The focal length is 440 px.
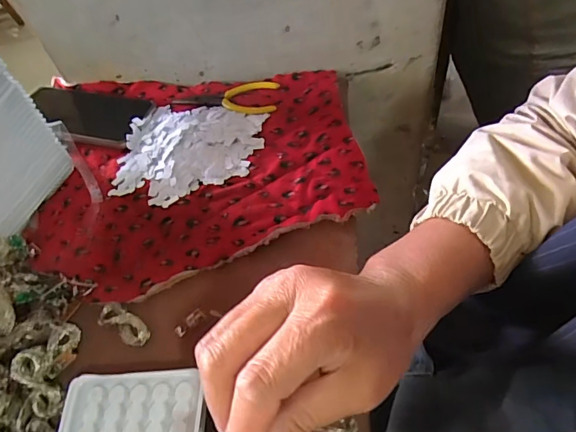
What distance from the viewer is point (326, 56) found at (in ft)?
1.650

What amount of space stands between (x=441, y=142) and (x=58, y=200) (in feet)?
4.275

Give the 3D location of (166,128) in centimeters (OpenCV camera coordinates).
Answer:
(-13.1, -9.4, 47.5)

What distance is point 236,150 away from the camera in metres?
0.452

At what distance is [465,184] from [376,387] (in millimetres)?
161

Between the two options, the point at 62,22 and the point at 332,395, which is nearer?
the point at 332,395

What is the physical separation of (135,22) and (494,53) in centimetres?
61.8

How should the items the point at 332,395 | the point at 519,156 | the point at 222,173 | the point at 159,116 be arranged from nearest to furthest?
1. the point at 332,395
2. the point at 519,156
3. the point at 222,173
4. the point at 159,116

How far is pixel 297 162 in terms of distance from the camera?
1.431ft

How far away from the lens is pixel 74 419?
29.3 centimetres

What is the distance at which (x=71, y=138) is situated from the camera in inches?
19.05

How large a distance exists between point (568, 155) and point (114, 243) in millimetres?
367

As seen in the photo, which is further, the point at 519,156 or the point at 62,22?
the point at 62,22

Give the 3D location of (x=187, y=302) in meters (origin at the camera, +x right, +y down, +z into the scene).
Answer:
(-0.083, 0.071, 0.365)

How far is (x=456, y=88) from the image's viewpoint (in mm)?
1323

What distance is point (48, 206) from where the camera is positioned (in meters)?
0.443

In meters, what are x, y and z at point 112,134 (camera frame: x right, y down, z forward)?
(-0.220, -0.103, 0.554)

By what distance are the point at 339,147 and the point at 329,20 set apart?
5.67 inches

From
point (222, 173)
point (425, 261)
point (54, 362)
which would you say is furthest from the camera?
point (222, 173)

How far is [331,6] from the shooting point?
45.6cm

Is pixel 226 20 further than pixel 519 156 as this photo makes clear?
Yes

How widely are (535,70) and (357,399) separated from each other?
2.656 ft

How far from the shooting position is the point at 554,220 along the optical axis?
283mm
